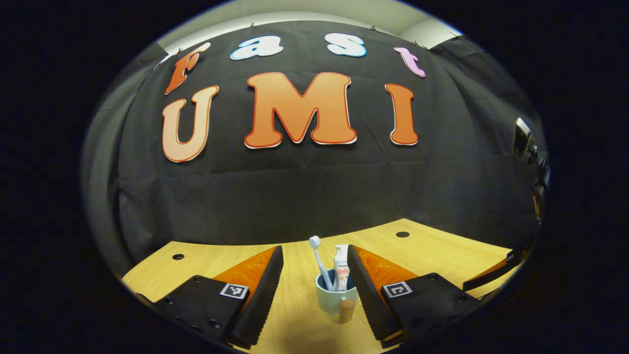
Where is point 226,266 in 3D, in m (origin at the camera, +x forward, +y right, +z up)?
(0.363, -0.271, -0.302)

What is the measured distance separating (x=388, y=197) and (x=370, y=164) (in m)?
0.196

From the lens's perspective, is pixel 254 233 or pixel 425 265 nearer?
pixel 425 265

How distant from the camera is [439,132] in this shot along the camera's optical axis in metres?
0.591

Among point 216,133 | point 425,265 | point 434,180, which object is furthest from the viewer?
point 434,180

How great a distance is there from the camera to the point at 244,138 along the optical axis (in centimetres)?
47.6

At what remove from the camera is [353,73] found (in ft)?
1.597

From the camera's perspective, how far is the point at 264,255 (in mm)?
119

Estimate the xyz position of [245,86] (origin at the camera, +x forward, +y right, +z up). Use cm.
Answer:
(43.9, -25.2, 39.2)

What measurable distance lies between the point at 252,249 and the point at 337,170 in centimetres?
45.6

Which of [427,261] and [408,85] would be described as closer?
[427,261]

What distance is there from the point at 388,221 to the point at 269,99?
76.3 centimetres

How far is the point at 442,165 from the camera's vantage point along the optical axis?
1.939 ft

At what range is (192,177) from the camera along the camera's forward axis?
0.448 m

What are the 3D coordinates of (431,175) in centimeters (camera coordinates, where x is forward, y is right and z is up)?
(64.1, 59.6, 2.7)

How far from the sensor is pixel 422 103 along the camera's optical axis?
1.840 feet

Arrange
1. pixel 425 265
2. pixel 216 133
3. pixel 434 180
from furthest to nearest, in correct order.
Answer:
pixel 434 180, pixel 216 133, pixel 425 265

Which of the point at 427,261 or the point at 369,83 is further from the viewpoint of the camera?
the point at 369,83

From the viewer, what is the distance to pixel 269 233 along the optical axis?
0.543 metres

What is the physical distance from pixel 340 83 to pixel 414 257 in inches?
29.03

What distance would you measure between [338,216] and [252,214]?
1.067 ft

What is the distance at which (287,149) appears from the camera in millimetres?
509

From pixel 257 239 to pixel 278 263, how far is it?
48.6 centimetres
